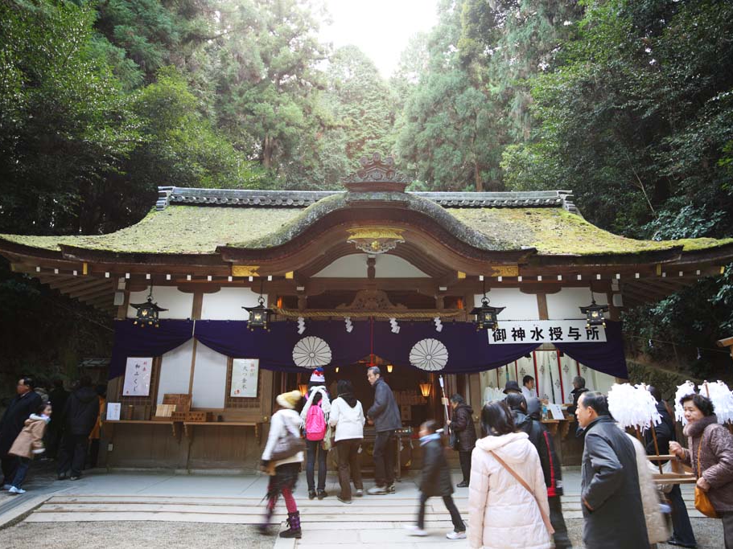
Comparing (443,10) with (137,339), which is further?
(443,10)

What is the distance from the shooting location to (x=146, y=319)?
307 inches

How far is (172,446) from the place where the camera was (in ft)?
26.5

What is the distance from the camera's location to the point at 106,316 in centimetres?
1598

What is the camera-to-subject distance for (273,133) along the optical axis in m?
24.6

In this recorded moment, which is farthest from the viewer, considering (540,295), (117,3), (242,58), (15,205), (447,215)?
(242,58)

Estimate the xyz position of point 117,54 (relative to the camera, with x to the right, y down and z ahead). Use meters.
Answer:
(-9.23, -8.18, 16.25)

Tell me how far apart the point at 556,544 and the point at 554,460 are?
71 cm

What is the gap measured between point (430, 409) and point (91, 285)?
29.6 ft

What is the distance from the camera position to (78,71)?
12.1 m

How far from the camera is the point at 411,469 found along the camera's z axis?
8.31 meters

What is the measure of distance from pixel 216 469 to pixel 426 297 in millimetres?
5896

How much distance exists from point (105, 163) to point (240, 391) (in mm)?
9096

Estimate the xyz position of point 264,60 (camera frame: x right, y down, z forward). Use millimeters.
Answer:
(-6301, -13187, 27056)

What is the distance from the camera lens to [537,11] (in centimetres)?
2033

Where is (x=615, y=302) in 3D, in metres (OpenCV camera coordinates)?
(4.95, 0.56, 8.80)

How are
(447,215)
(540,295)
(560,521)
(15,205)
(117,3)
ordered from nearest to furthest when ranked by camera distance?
1. (560,521)
2. (447,215)
3. (540,295)
4. (15,205)
5. (117,3)

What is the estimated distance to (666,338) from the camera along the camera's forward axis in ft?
48.6

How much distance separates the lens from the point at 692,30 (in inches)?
490

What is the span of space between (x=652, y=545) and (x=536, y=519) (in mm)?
1644

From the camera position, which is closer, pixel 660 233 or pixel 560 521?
pixel 560 521

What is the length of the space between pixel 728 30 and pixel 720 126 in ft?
10.6
